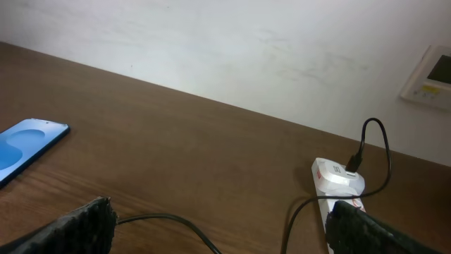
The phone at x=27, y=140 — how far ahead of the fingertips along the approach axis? roughly 22.4 cm
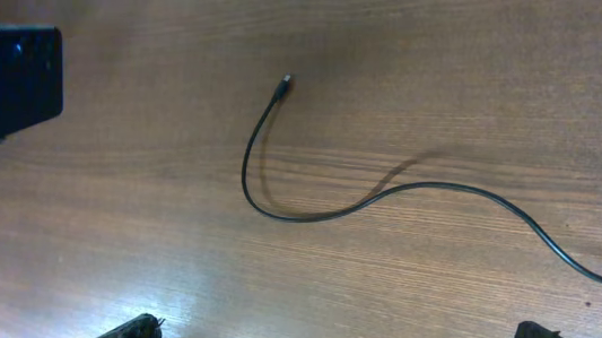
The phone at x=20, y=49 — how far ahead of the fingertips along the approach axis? roughly 21.5 cm
